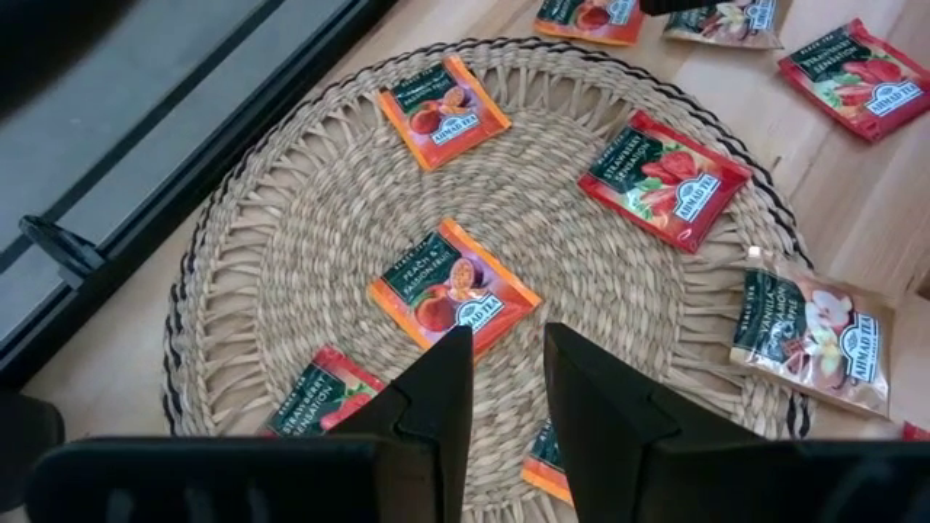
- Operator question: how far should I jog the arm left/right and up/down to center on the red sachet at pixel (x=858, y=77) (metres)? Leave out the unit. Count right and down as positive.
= [0.224, -0.066]
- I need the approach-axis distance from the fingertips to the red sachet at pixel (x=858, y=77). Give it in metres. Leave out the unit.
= 0.207
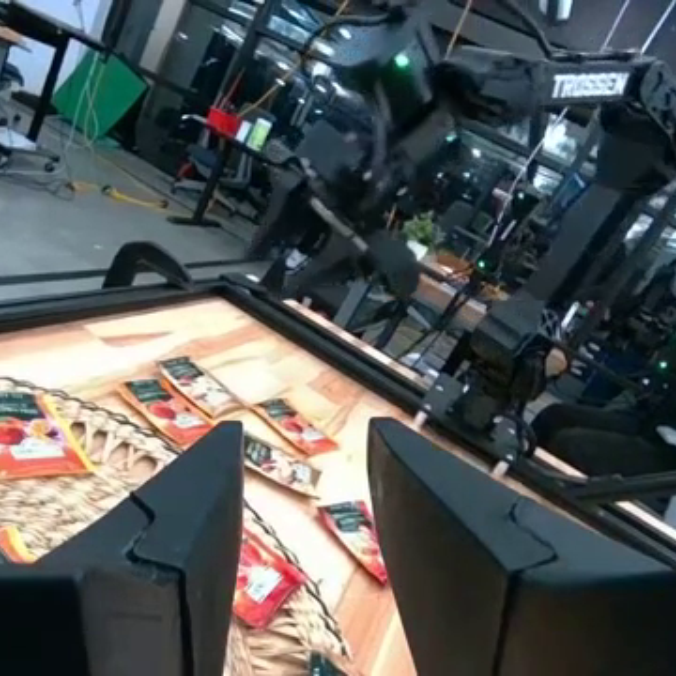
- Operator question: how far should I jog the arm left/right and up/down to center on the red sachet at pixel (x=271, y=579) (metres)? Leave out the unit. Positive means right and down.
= [-0.002, 0.193]
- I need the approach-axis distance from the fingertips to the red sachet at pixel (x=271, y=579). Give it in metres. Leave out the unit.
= 0.188
